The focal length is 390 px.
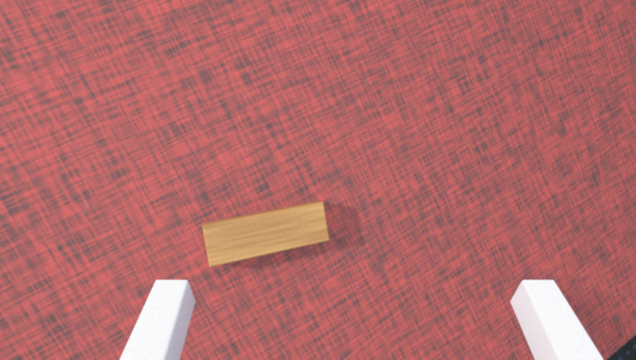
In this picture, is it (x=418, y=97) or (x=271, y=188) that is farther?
(x=418, y=97)

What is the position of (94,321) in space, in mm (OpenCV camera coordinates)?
(-114, 72, 200)

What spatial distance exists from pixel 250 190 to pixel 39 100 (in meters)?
0.113

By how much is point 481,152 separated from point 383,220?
0.085 meters

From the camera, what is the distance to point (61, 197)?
0.196 metres

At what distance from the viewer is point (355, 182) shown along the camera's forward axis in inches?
9.44

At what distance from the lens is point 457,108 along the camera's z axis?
0.260 metres

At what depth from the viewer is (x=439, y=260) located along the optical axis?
0.256 metres

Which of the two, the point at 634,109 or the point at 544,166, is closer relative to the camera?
the point at 544,166

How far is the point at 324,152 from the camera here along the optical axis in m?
0.234

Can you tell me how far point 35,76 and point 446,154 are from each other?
0.235 meters

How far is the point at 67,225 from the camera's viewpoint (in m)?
0.197

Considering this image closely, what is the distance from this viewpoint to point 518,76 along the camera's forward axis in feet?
0.899

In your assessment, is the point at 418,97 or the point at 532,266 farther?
the point at 532,266

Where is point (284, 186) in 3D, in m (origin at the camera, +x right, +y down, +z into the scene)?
(-0.019, 0.004, 0.228)

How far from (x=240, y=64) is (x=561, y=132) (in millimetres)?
231

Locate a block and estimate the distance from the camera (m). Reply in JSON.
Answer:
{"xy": [265, 232], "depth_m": 0.212}

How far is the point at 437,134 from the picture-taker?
0.256 m
